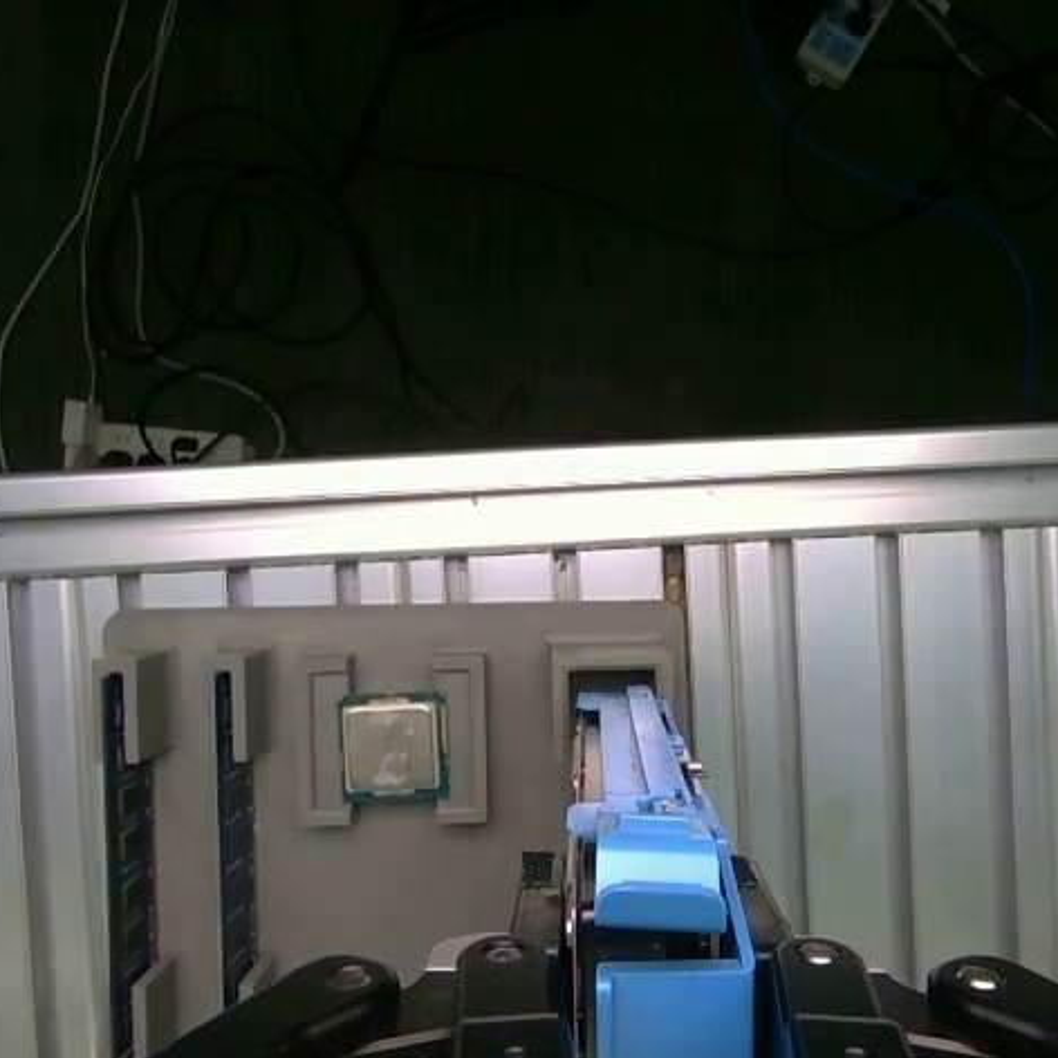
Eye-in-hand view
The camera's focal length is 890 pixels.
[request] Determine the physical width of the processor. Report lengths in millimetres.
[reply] Probably around 35 mm.
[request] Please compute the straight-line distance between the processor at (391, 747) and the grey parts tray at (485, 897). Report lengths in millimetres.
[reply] approx 67 mm
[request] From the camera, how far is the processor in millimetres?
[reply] Estimated at 305 mm.
